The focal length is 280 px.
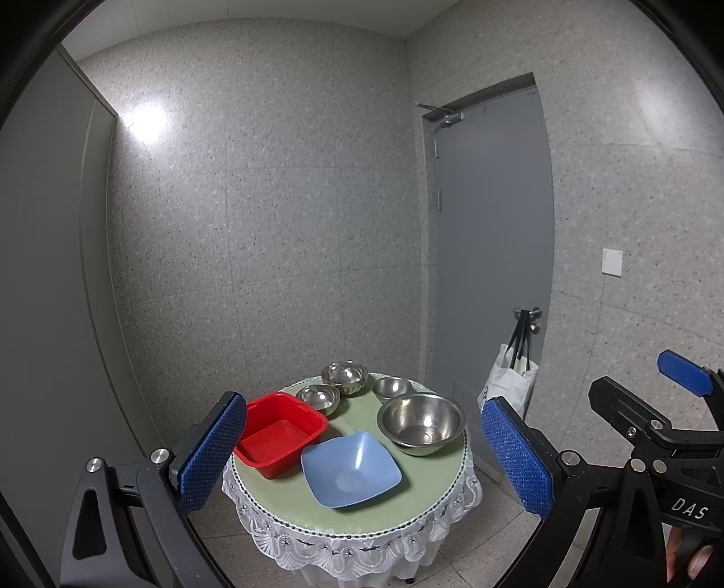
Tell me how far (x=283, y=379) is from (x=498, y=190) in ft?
5.50

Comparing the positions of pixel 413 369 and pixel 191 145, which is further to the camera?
pixel 413 369

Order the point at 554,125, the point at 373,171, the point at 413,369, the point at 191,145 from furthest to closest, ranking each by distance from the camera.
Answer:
the point at 413,369 > the point at 373,171 > the point at 191,145 > the point at 554,125

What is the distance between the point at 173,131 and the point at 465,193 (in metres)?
1.68

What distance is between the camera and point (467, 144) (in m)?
1.31

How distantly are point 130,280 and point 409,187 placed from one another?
69.27 inches

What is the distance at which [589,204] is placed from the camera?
727mm

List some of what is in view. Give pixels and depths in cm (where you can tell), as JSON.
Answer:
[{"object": "white bag", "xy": [511, 385], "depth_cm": 117.8}, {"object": "red square tub", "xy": [281, 434], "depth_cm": 74.1}, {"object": "small round table", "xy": [434, 479], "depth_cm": 56.2}, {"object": "white lace cloth", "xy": [353, 543]}, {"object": "blue square bowl", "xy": [350, 471], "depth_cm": 60.2}, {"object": "grey door", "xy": [492, 253]}]

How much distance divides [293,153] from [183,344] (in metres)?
1.25

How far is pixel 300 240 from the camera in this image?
148.3 centimetres

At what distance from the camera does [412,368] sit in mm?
2062

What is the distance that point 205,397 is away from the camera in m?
1.53

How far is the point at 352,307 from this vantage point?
173.3cm

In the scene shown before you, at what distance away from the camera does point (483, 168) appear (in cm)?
126.9

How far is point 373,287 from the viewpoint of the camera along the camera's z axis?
174.1 centimetres

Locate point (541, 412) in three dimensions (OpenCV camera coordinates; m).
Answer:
(0.882, 0.498, 1.097)

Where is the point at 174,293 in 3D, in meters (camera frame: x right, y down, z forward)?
(-1.029, -0.097, 1.295)

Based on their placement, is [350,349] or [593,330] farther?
[350,349]
